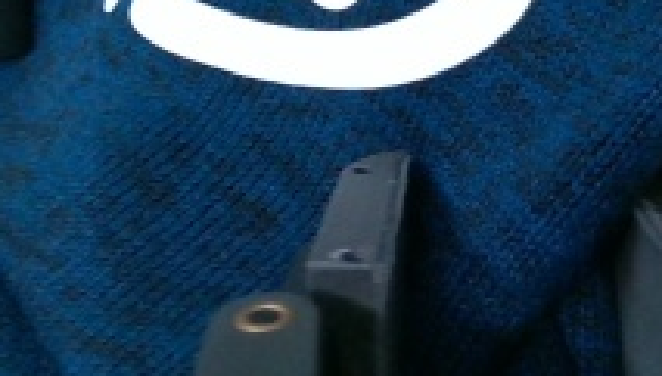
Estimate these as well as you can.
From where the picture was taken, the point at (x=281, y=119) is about 0.116 m away.
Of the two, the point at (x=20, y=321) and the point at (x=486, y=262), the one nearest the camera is the point at (x=486, y=262).
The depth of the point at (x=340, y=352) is 0.072 m.
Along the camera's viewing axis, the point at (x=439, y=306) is 0.087 m out.
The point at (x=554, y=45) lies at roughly 0.089 m from the camera.
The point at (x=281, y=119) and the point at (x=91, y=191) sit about 0.033 m from each other.
